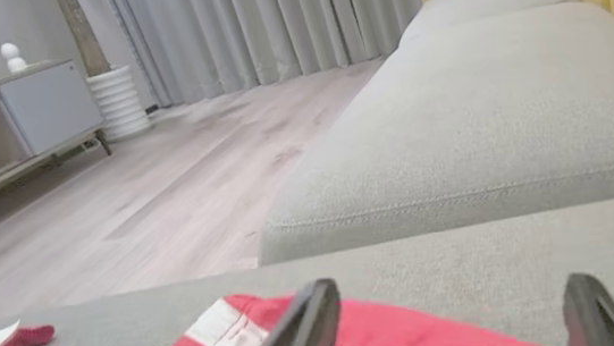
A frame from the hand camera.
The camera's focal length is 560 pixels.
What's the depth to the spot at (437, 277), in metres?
~0.33 m

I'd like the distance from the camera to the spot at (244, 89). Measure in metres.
~4.03 m

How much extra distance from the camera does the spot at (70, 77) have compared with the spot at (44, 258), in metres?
~1.10 m

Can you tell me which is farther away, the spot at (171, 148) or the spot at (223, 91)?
the spot at (223, 91)

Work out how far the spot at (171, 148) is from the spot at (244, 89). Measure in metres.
~1.23 m

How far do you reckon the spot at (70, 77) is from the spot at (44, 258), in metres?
~1.33 m

